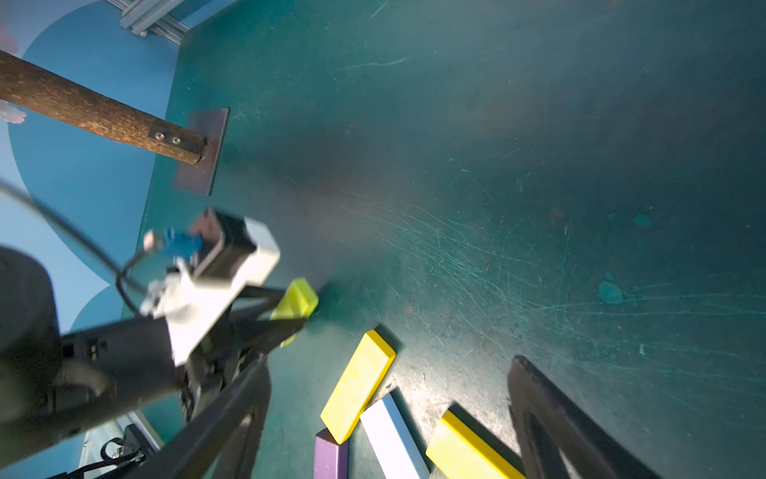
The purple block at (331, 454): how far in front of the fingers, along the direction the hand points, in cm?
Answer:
6.9
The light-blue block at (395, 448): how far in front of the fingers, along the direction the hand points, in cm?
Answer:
5.7
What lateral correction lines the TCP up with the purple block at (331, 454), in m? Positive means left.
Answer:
0.047
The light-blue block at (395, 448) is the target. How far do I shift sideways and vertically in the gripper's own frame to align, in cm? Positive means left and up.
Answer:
-0.9, -15.4
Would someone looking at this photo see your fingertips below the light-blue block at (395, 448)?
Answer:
no
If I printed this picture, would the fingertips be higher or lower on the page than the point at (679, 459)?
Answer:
higher
